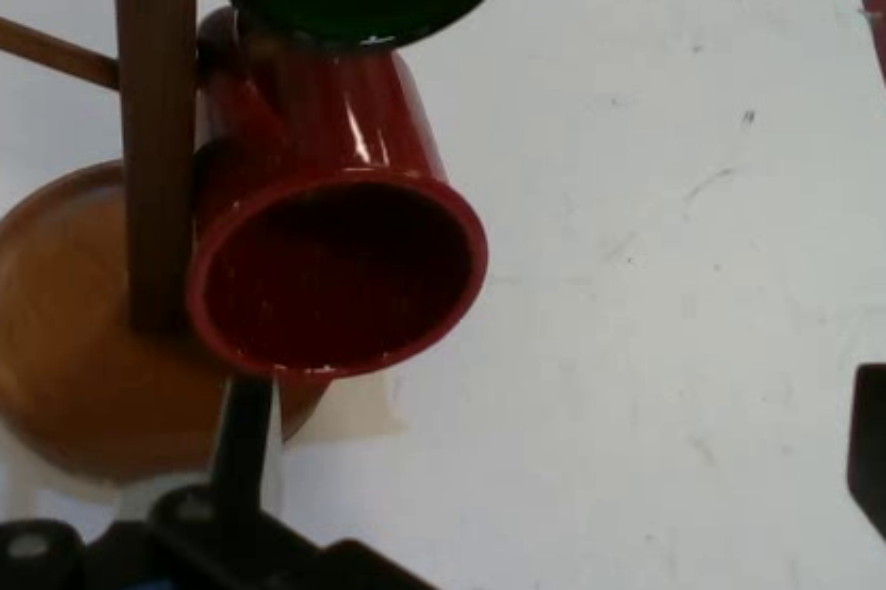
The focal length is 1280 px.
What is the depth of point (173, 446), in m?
0.453
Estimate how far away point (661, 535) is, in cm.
46.0
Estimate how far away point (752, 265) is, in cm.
54.7
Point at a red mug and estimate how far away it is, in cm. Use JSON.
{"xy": [339, 258], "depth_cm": 48.4}
